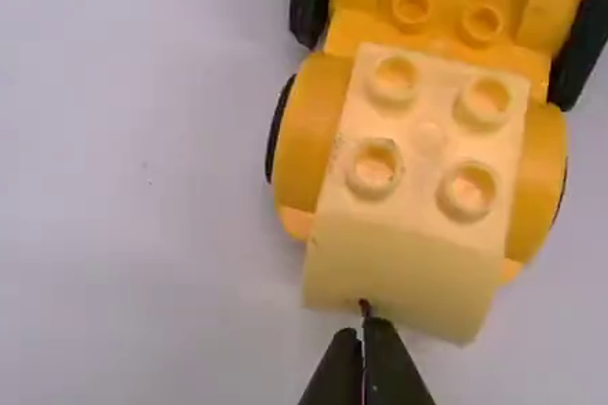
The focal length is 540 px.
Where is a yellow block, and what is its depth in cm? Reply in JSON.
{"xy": [412, 212], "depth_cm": 9.1}
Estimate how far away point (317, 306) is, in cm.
10.6
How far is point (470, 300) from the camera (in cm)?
9.4
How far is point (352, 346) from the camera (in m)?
0.082
